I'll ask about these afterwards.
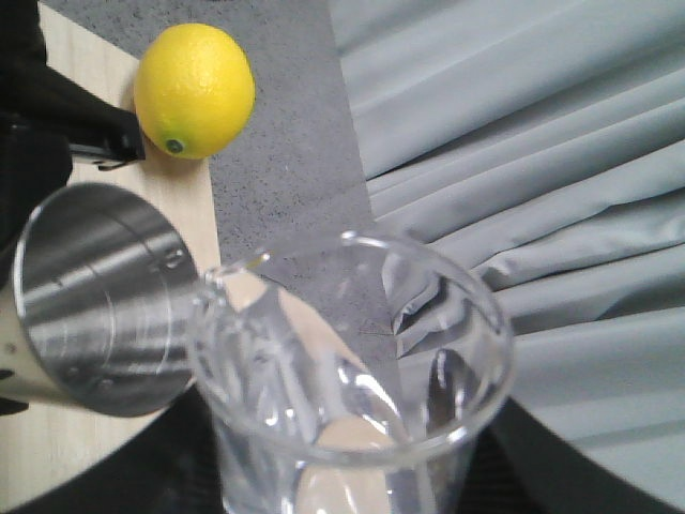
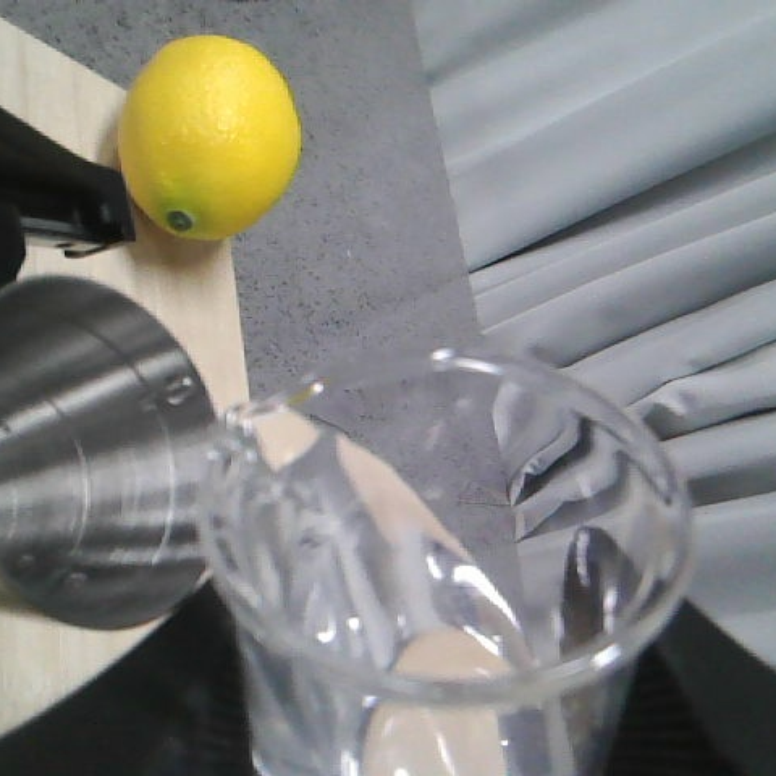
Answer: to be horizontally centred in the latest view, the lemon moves right.
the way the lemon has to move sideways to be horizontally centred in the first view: right.
